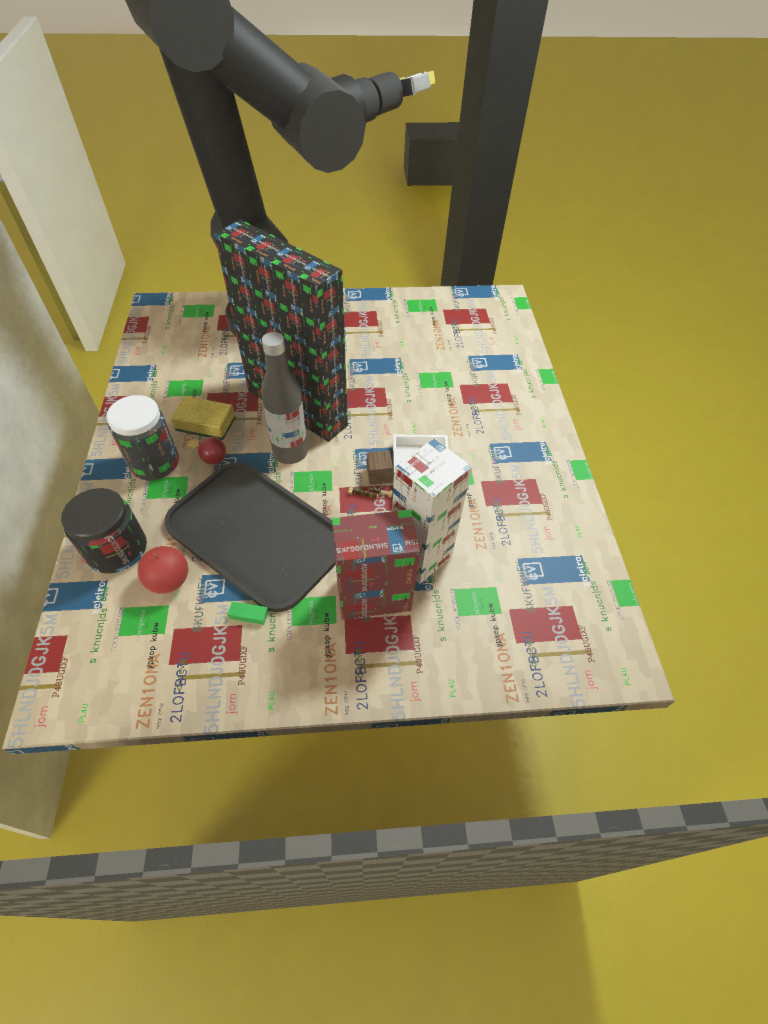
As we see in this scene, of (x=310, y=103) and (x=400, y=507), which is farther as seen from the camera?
(x=310, y=103)

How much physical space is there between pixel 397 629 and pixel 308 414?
1.322ft

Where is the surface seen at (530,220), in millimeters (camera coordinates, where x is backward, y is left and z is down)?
(-2665, -669, -1330)

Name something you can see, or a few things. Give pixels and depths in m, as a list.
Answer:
- bottle (282, 403): 0.866 m
- box (293, 310): 0.830 m

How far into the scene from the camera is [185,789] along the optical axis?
49.06 inches

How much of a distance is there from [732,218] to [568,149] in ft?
3.06

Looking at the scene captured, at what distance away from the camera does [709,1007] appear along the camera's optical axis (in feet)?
3.47

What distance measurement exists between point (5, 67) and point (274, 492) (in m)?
1.54

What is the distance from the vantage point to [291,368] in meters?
0.93

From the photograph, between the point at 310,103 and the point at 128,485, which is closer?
the point at 310,103

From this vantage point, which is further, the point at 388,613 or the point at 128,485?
the point at 128,485

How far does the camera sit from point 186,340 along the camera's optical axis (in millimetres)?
1158

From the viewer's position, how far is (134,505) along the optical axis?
0.92 m

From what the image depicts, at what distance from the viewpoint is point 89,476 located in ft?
3.12

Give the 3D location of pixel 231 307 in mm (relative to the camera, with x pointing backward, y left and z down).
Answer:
(-930, 243, -326)

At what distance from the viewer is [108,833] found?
119.5 centimetres

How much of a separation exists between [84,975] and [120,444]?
3.193ft

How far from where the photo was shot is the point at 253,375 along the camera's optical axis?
1.03m
